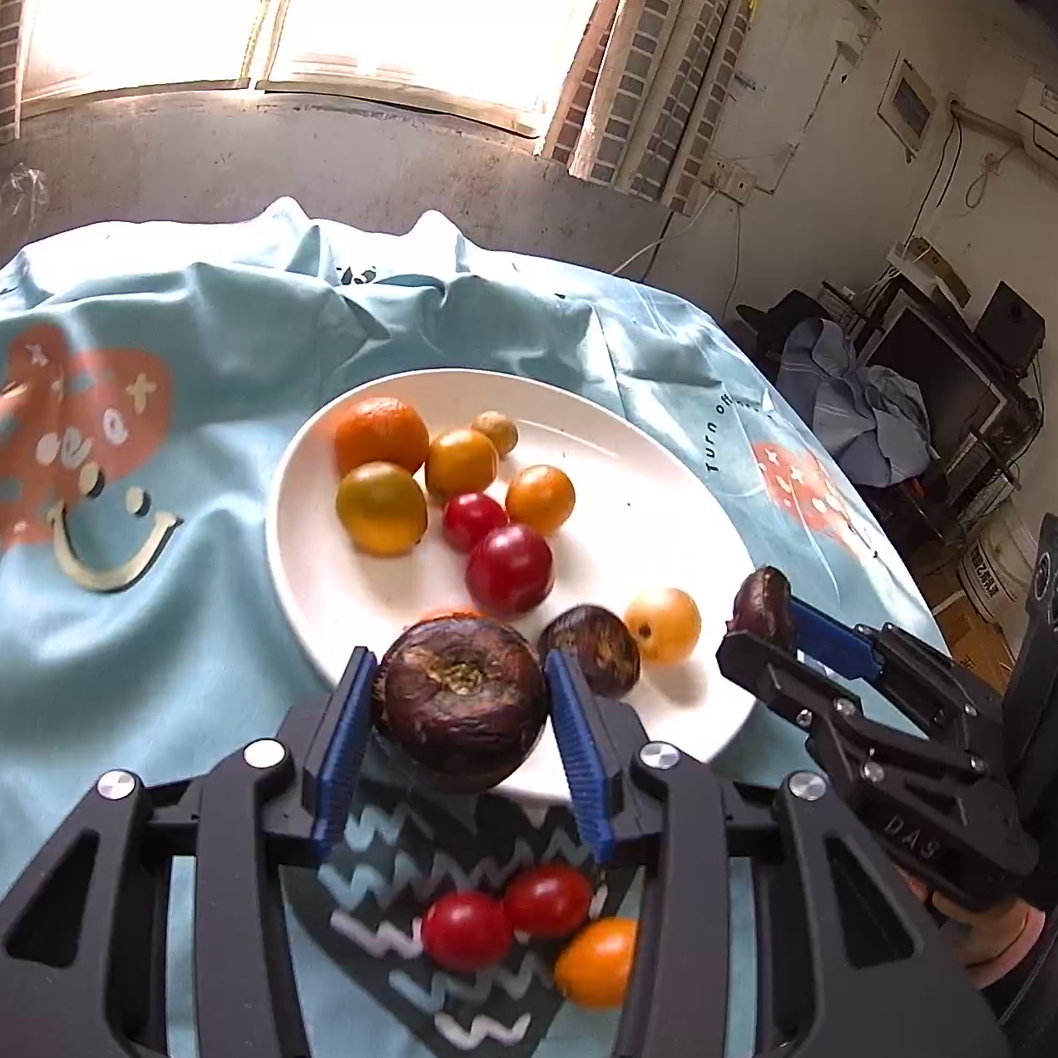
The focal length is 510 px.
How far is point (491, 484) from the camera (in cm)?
28.7
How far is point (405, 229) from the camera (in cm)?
90.3
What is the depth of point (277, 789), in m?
0.07
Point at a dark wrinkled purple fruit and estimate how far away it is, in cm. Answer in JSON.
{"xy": [457, 692], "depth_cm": 10.7}
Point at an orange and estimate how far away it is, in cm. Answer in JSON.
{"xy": [378, 429], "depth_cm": 23.1}
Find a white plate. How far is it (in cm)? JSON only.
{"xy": [647, 523], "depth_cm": 30.3}
